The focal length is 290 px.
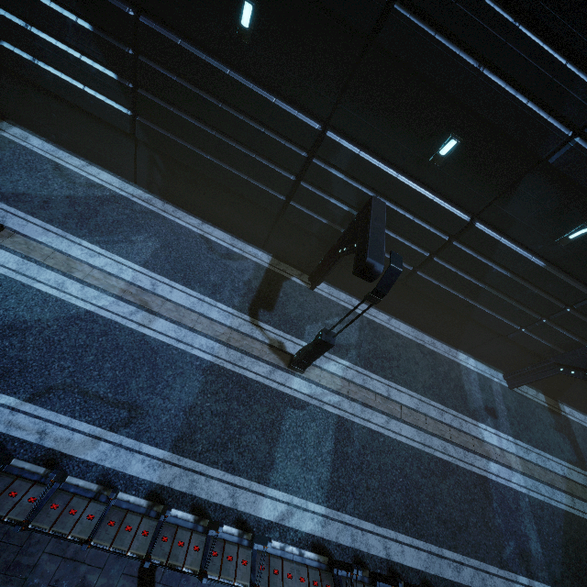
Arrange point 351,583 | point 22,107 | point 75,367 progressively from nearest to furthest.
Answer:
point 351,583, point 75,367, point 22,107

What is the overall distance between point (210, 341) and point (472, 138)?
10.3m

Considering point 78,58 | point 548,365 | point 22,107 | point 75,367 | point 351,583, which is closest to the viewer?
point 351,583

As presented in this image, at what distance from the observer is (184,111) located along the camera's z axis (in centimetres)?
985

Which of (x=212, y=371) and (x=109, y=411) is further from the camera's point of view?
(x=212, y=371)

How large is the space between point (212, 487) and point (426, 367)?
34.6 feet

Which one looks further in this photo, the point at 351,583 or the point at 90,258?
the point at 90,258

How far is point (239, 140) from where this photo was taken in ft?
32.6

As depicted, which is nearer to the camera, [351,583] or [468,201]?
[351,583]

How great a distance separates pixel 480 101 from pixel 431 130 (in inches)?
50.3

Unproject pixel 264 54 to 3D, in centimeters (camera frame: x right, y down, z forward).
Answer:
(-81, -670, 823)

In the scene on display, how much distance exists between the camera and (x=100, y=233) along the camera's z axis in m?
10.6

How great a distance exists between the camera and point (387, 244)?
11.6 meters

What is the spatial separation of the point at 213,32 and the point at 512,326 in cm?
1579

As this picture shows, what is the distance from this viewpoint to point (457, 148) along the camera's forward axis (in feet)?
29.0

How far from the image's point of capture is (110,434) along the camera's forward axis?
7602 mm

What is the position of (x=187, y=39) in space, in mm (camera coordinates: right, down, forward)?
(-3071, -7351, 8508)

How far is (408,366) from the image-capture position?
44.0ft

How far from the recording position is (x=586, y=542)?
39.9 feet

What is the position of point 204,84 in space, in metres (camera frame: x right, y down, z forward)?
(-2.72, -6.35, 8.94)

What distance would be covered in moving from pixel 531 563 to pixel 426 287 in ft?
34.9

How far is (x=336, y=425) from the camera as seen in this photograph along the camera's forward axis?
1036cm

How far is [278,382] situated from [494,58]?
1084 centimetres
